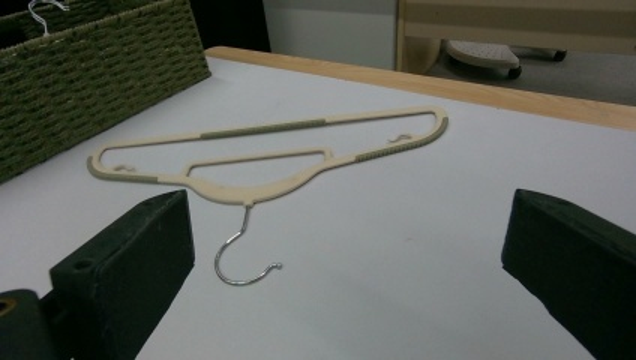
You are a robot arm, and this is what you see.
farther one between point (360, 174) and point (444, 29) = point (444, 29)
point (374, 266) camera distance (centimetres) = 23
point (360, 174) / point (444, 29) distance (centimetres) = 129
est. distance point (119, 141) to point (405, 230) (centimetres) = 36
farther from lens, point (119, 141) or point (576, 72) = point (576, 72)
point-to-point distance point (576, 72)–point (374, 266) (centimetres) = 197
d_depth(point (302, 56), point (405, 230)) (centimetres) = 150
